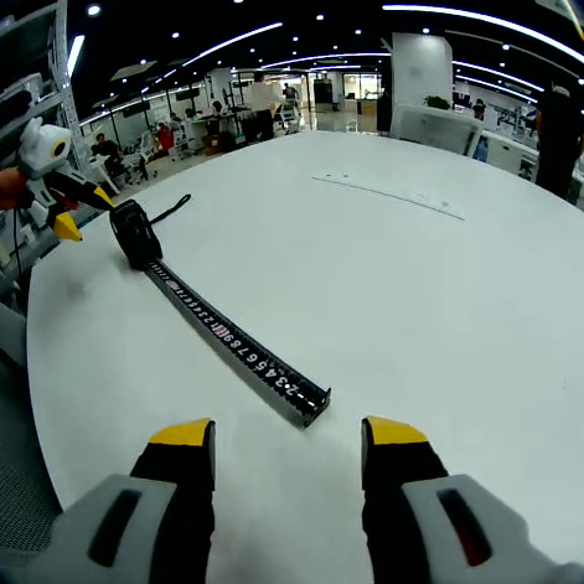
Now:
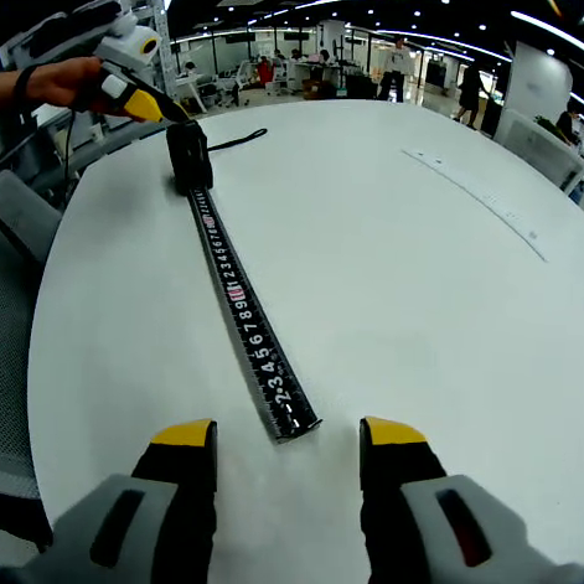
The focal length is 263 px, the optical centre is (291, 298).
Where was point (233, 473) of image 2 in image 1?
[278, 471]
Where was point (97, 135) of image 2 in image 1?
[29, 237]
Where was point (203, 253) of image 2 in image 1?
[177, 310]
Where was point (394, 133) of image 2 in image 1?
[301, 164]
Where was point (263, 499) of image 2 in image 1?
[313, 482]
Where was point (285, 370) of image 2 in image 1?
[285, 369]
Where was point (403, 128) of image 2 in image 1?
[308, 156]
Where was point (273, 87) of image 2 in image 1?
[176, 152]
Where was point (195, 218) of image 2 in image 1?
[158, 286]
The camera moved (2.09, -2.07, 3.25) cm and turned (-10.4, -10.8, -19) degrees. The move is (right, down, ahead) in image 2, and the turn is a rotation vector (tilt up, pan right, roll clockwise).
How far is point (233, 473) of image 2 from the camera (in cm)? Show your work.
Match in image 1: (278, 471)
Lens distortion: too large to triangulate
Estimated depth: about 11.9 cm
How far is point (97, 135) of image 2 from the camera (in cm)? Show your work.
Match in image 1: (29, 237)
Lens distortion: too large to triangulate
Estimated depth: about 77.5 cm
